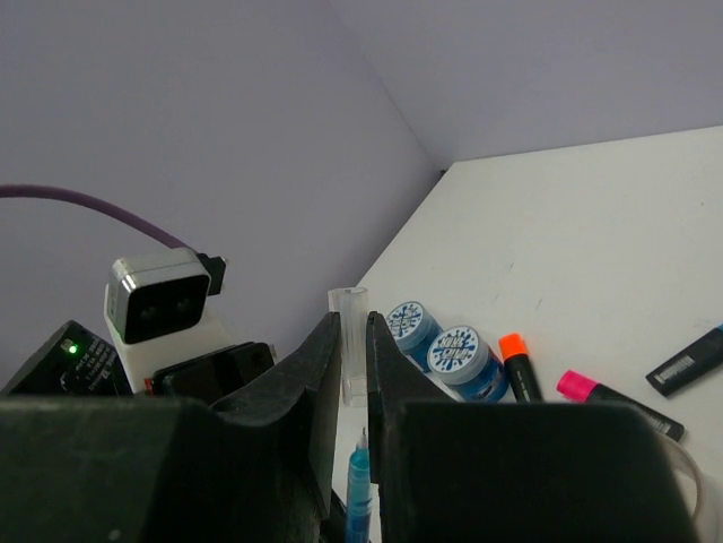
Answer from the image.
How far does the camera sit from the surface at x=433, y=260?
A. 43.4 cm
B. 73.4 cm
B. 73.4 cm
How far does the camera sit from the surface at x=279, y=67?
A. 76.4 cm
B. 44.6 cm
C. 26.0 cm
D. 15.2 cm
A. 76.4 cm
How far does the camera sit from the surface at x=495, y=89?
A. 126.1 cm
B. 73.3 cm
B. 73.3 cm
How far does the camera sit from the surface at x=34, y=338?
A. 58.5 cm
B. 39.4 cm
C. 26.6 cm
A. 58.5 cm
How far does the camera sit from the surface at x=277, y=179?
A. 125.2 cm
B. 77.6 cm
B. 77.6 cm
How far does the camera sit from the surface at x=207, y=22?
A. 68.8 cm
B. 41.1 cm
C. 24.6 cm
A. 68.8 cm
